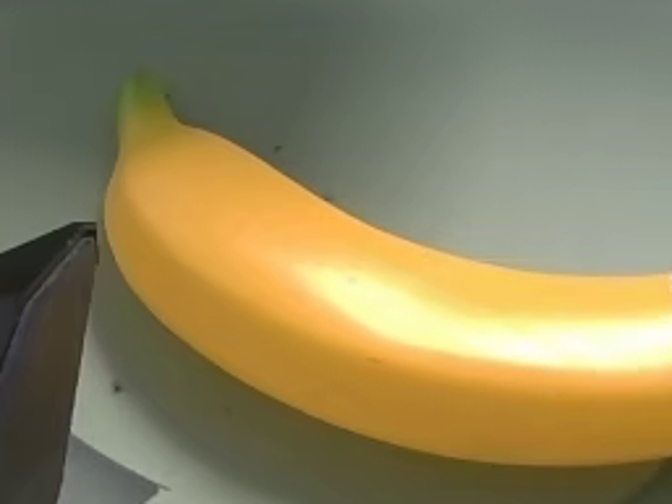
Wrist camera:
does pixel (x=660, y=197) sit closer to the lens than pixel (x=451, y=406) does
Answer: no
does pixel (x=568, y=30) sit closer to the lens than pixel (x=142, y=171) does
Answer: no
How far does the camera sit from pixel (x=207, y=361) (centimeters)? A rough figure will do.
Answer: The distance between the lens and pixel (x=207, y=361) is 20cm.
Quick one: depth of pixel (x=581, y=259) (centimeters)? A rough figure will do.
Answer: In camera coordinates, pixel (x=581, y=259) has a depth of 22cm.
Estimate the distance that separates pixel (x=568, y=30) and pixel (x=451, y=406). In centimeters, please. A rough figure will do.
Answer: Measured in 3D, the distance from pixel (x=568, y=30) to pixel (x=451, y=406) is 11cm.
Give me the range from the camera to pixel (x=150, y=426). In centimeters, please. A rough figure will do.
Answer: The distance between the lens and pixel (x=150, y=426) is 19cm.
